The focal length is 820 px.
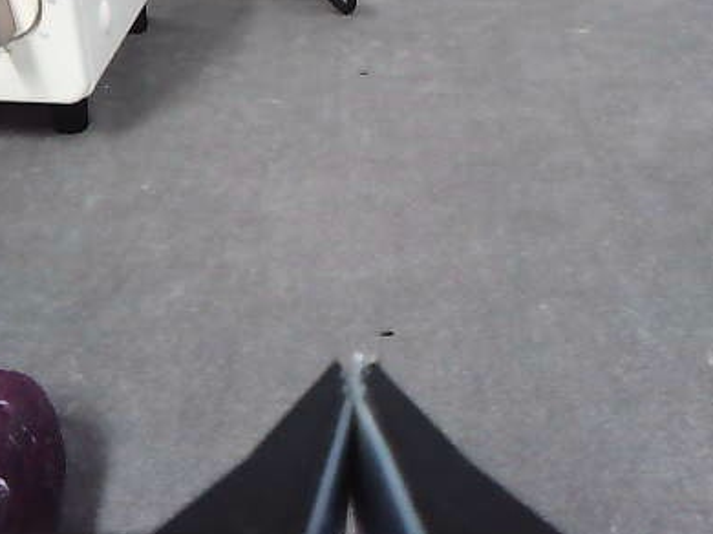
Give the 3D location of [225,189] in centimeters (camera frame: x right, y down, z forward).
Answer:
(-6.4, -3.8, 40.3)

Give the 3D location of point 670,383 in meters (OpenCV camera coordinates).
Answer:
(0.117, 0.043, 0.312)

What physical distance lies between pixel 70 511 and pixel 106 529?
1.4 cm

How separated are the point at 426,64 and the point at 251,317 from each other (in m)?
0.276

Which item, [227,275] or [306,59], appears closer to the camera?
[227,275]

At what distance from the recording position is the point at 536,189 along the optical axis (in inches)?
16.50

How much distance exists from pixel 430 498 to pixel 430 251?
28.6 centimetres

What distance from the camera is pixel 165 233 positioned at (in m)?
0.370

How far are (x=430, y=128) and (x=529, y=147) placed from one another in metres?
0.056

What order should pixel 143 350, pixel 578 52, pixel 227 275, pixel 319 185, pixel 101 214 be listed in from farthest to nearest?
1. pixel 578 52
2. pixel 319 185
3. pixel 101 214
4. pixel 227 275
5. pixel 143 350

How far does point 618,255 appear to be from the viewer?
14.81 inches

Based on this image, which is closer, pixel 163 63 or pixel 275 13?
pixel 163 63

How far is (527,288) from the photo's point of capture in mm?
354

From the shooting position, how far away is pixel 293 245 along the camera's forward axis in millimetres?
368

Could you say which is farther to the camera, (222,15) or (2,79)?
(222,15)

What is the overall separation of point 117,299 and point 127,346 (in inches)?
1.13

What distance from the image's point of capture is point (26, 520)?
21.2 cm

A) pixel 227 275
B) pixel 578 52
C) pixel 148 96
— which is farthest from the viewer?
pixel 578 52

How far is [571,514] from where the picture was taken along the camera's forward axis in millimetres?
263

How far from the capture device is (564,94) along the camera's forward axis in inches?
20.26

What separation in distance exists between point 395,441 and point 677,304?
281 mm

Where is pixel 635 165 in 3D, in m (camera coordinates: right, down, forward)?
(0.151, -0.055, 0.444)

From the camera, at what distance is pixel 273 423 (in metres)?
0.285
